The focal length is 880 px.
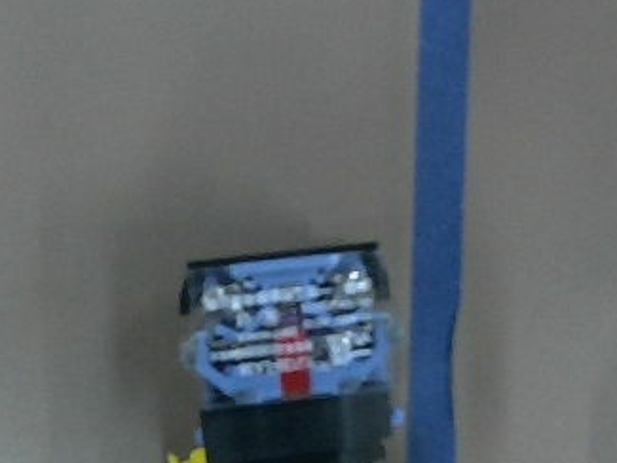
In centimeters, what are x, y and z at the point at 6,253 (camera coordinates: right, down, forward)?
(-5.9, 0.4, 16.9)

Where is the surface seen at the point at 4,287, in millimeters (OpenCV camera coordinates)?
(-59, 11, 169)

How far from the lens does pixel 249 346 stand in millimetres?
141

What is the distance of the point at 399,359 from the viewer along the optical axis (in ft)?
0.573

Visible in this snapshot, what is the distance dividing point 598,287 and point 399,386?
0.144 feet

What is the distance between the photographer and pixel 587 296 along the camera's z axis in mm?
176

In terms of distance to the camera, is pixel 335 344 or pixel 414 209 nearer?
pixel 335 344

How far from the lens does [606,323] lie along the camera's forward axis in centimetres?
17.7

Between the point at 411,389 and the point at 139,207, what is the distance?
65 millimetres

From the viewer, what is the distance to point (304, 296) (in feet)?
0.463

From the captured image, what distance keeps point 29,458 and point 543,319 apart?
4.16 inches

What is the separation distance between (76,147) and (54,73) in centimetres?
1.5

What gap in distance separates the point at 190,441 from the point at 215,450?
0.107 feet

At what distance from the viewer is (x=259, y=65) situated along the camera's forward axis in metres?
0.172

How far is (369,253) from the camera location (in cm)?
14.5

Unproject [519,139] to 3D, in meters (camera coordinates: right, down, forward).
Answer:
(0.041, -0.018, 0.175)

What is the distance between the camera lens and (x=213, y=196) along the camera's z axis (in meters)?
0.172

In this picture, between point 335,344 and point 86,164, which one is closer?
point 335,344

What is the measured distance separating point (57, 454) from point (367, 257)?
0.250 feet

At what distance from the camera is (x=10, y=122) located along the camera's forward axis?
0.169 meters

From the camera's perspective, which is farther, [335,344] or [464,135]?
[464,135]
